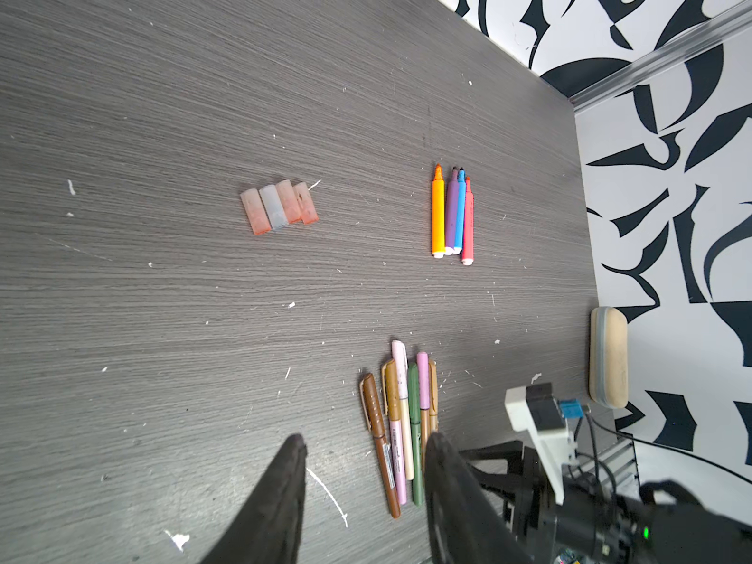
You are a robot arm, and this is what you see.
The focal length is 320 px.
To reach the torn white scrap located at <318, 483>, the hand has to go left.
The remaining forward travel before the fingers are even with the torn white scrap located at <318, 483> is 119 millimeters.
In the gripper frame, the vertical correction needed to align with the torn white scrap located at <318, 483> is 206 millimeters down.
